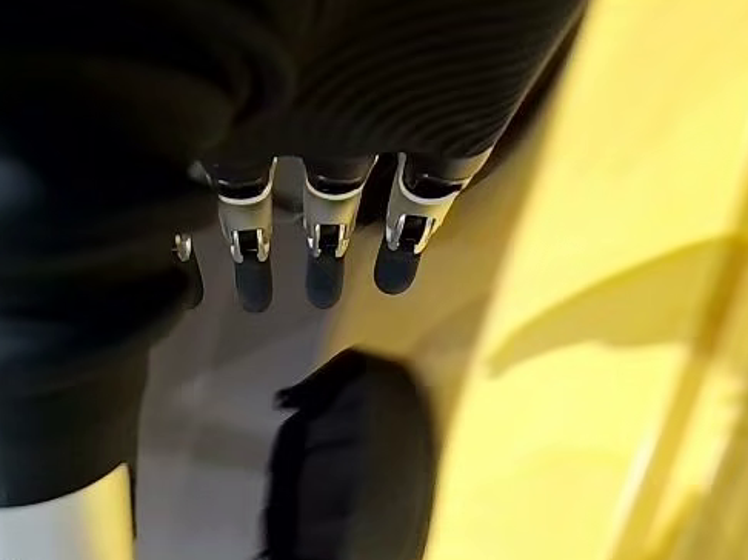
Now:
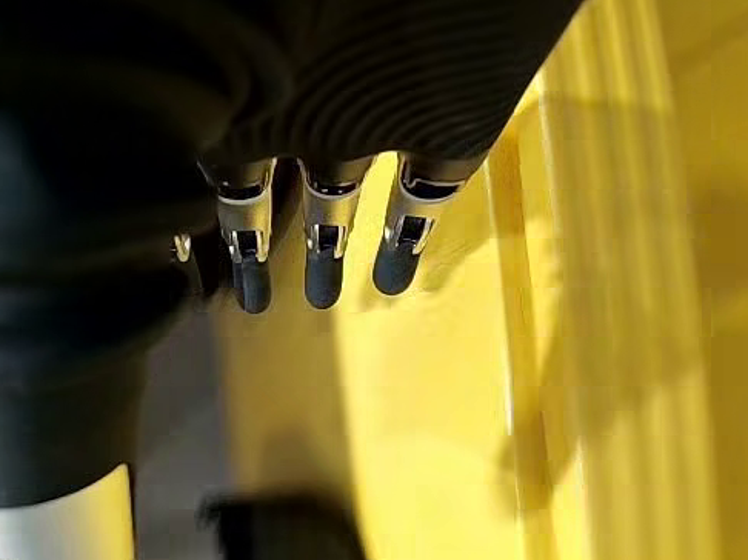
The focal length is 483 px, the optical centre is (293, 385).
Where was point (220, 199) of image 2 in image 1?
on the gripper
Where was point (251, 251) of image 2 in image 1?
on the gripper
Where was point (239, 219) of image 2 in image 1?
on the gripper
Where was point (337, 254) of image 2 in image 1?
on the gripper
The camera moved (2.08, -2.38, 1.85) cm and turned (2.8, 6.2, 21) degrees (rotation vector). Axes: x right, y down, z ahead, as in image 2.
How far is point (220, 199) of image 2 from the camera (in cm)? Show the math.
Same point in image 1: it moves with the camera, so can't triangulate
Estimated depth: about 13.7 cm
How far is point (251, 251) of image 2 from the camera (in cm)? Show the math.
Same point in image 1: it moves with the camera, so can't triangulate
Estimated depth: about 15.8 cm
